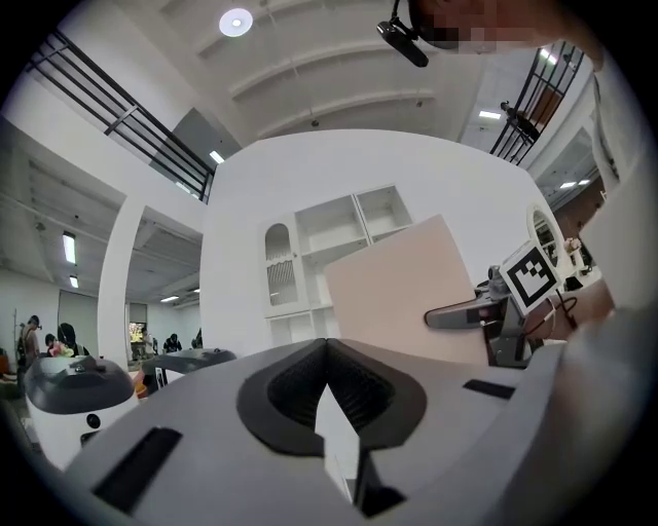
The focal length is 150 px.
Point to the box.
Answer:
[401, 289]

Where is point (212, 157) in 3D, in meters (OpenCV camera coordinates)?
(-3.319, -3.003, 3.275)

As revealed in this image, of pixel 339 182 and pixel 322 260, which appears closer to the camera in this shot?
pixel 322 260

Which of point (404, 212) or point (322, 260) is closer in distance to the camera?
point (404, 212)

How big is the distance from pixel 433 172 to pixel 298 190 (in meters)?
1.187

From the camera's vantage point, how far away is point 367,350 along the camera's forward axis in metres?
0.088

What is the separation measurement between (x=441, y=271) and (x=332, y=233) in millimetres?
960

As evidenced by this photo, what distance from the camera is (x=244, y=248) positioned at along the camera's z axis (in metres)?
1.270

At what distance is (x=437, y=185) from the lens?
103.2 cm

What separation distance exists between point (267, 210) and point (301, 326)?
103.1cm

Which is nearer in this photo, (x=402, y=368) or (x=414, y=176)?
(x=402, y=368)

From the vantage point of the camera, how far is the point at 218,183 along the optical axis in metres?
1.678

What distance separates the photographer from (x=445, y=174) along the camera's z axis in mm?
1041

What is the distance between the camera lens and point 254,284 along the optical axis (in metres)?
1.158

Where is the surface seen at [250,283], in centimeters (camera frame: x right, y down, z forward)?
(-63.7, 16.1, 117.0)

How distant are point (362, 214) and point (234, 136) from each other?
372.5 cm

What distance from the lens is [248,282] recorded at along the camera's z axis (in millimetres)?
1176

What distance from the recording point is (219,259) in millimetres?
1322
